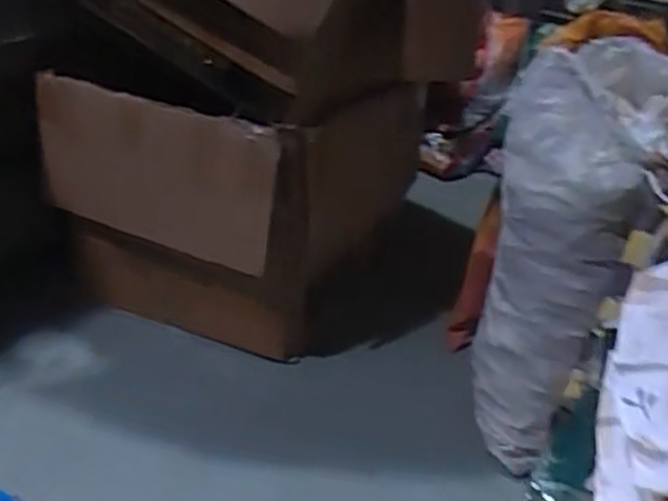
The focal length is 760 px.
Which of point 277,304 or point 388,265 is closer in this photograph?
point 277,304

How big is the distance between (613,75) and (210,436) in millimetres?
1167

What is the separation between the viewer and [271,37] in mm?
1325

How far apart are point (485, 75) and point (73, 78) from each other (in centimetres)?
145.1

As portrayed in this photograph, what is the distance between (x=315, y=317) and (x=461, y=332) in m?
0.35

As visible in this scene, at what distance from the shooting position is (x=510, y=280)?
1.33 meters

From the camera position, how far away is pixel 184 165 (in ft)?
5.03

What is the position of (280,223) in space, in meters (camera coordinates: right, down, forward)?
(-0.111, -0.055, 1.579)

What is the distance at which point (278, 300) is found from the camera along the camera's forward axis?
1.69m

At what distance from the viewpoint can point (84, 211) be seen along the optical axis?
1.70 m

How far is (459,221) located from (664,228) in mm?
1451

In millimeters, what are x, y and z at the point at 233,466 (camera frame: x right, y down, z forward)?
(-206, 442, 1548)

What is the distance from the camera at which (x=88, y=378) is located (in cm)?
165.8

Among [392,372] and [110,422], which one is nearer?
[110,422]

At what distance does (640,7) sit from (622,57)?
117.3cm

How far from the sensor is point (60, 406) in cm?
159.8

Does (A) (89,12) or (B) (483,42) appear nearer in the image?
(A) (89,12)

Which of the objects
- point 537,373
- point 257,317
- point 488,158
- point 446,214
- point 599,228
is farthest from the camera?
point 488,158

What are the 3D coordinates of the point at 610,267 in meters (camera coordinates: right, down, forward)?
(0.440, 0.027, 1.182)

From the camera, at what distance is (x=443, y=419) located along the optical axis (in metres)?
1.64

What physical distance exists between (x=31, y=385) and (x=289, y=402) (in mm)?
552

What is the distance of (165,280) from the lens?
1751 millimetres

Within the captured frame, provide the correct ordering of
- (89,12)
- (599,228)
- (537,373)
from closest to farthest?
(599,228)
(537,373)
(89,12)
